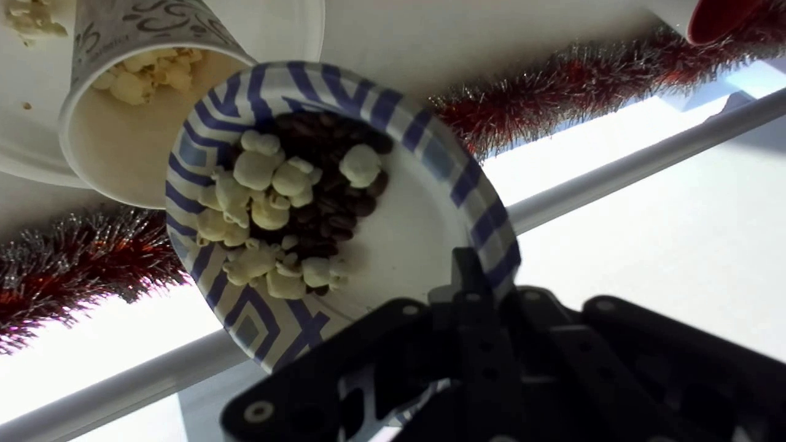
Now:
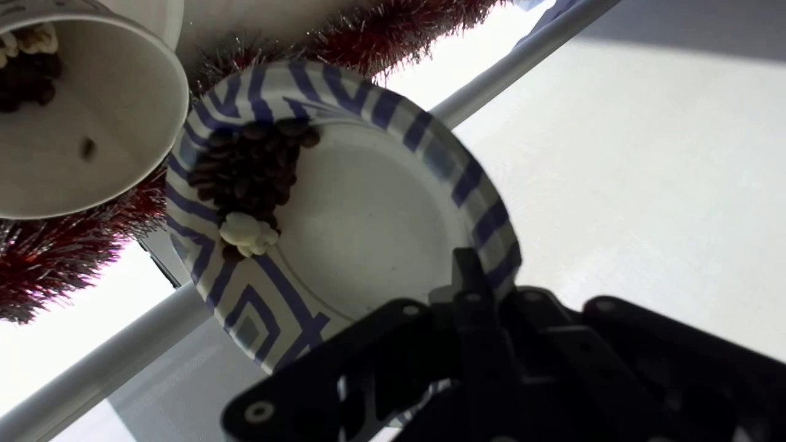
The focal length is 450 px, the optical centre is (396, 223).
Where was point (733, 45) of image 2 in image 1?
out of view
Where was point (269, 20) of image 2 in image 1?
[394, 82]
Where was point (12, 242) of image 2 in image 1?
[139, 231]
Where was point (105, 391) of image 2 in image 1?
[177, 387]
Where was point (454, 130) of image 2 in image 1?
[566, 215]
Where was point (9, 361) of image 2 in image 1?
[113, 334]
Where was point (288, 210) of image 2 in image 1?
[350, 244]
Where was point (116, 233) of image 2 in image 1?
hidden
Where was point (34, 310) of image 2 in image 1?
[139, 294]
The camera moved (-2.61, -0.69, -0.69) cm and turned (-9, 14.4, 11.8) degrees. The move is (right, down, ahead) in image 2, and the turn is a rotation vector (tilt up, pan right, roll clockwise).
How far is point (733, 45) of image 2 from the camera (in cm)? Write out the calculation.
Same point in image 1: out of view, so can't triangulate
Depth by eye ≈ 72.4 cm
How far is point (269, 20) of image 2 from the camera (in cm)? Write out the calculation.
Same point in image 1: (394, 82)
Lens distortion: small
With the camera's turn undone = (394, 82) rotated by (9, -14.4, -11.8) degrees = (234, 8)
Shift in x = 234 − 269 = -35 px
Pixels from centre = 234 − 396 = -162 px
Depth = (focal length × move right − pixels from centre × move ahead) / shift = (450 × (-2.61) − (-162) × (-0.69)) / (-35) = (-1174.5 − 111.78) / (-35) = -1286.28 / (-35) = 36.8 cm
